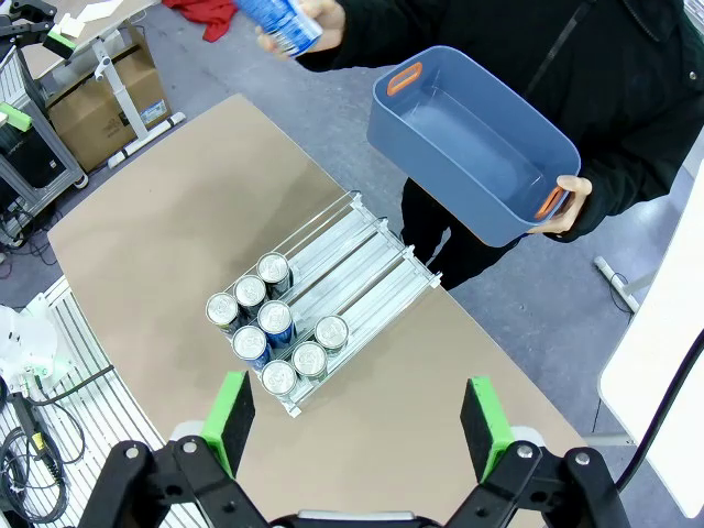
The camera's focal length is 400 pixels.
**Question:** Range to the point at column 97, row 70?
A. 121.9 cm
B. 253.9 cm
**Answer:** A. 121.9 cm

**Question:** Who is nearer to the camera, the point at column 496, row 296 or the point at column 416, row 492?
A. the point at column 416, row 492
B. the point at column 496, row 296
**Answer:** A. the point at column 416, row 492

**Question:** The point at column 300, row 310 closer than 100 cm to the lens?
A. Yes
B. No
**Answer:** A. Yes

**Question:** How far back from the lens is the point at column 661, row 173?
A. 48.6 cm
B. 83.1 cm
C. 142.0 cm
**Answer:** A. 48.6 cm

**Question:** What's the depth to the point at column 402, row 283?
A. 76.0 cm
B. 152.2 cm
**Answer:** A. 76.0 cm

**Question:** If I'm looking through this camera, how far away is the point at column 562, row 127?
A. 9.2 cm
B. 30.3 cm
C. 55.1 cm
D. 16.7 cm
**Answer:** C. 55.1 cm

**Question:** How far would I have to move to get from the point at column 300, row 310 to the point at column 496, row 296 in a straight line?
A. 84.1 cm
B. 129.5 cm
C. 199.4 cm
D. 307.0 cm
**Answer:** B. 129.5 cm

